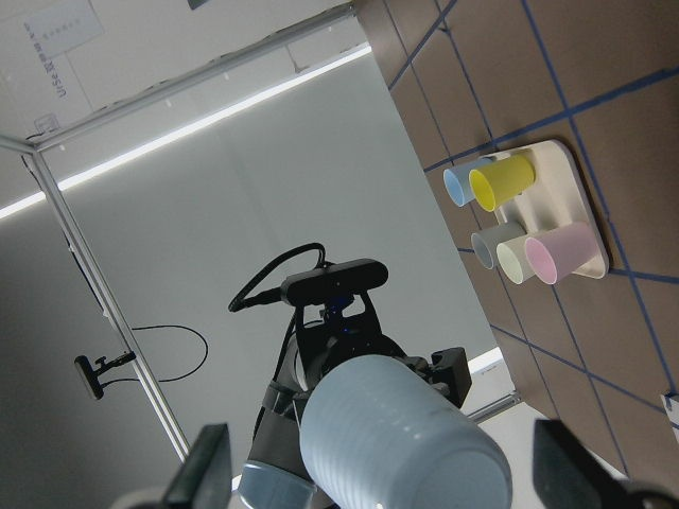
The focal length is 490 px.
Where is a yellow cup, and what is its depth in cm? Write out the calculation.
Position in the image: (495, 182)
Edge pixels: (473, 193), (534, 170)
Span in pixels = sqrt((534 - 473)^2 + (193 - 170)^2) = 65 px
Actual span ≈ 10.7 cm
Distance from the camera = focal length * actual span / span in pixels = 490 * 10.7 / 65 = 80.7 cm
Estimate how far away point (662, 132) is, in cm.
52.4
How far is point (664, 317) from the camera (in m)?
0.66
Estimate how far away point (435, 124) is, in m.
1.13
